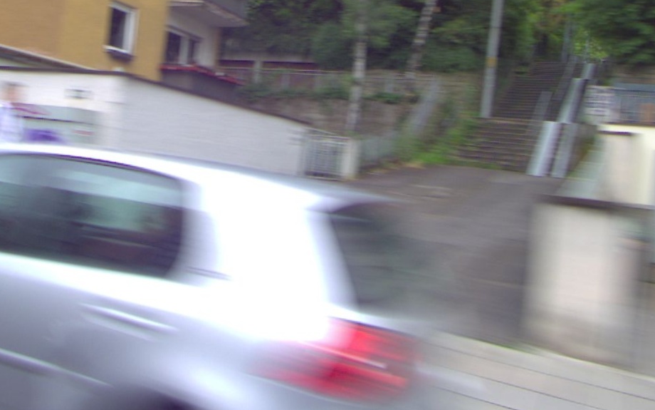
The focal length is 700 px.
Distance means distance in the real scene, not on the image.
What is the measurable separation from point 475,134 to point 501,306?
1585 cm

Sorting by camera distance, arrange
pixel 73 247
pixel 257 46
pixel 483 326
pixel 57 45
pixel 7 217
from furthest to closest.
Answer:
1. pixel 257 46
2. pixel 57 45
3. pixel 483 326
4. pixel 73 247
5. pixel 7 217

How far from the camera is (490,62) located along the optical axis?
27134 mm

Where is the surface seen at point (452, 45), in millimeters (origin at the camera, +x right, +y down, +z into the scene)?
(4833, -6093, 28788)

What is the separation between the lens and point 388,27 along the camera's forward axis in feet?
79.2

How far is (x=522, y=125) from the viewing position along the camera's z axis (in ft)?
77.4

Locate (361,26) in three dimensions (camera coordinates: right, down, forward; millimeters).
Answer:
(1063, -5639, 23350)

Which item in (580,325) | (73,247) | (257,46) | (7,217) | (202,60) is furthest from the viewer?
(257,46)

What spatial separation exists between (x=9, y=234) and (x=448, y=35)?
2652 centimetres

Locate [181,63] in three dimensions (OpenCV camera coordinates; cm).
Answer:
(-480, -444, 2241)

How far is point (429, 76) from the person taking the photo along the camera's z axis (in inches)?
1110

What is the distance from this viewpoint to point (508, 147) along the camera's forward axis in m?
22.2

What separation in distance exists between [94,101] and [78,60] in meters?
9.77

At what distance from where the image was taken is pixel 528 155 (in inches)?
852

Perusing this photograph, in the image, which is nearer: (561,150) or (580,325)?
(580,325)

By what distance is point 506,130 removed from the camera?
23.4 m

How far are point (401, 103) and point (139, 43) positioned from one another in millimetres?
8775

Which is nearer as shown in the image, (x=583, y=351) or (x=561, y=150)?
(x=583, y=351)

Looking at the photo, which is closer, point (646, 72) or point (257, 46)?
point (646, 72)

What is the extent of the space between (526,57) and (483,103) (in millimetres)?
14648

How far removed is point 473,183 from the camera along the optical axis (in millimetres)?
17701

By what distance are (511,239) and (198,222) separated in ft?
30.6

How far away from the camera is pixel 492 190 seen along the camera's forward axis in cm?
1675
